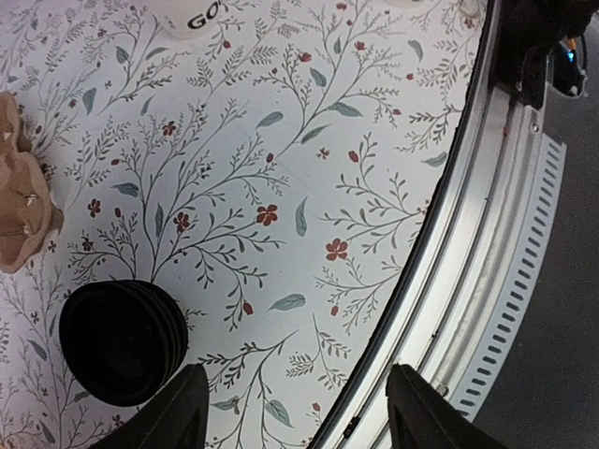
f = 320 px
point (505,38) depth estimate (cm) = 26.7
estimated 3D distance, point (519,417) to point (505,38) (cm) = 41.1
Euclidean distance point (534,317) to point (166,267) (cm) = 34.9
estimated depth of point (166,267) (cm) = 25.6
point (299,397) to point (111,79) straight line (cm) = 36.2
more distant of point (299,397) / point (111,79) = point (111,79)
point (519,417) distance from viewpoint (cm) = 22.9
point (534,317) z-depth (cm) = 24.2
